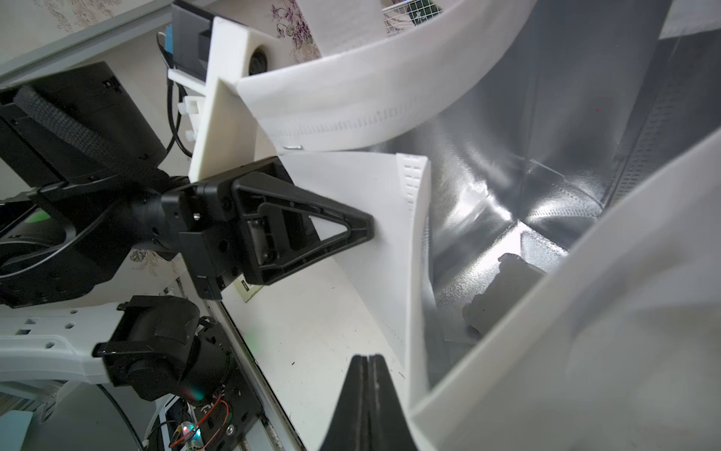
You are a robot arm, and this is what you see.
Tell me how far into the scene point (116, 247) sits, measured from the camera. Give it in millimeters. Maybe 195 millimeters.
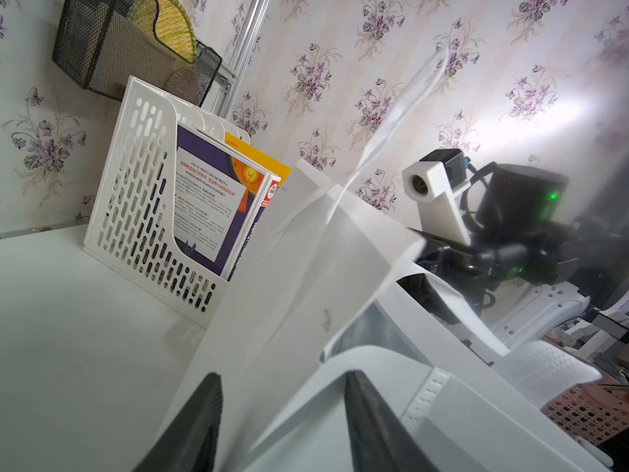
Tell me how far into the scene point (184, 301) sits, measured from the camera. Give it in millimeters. Maybe 414 millimeters.
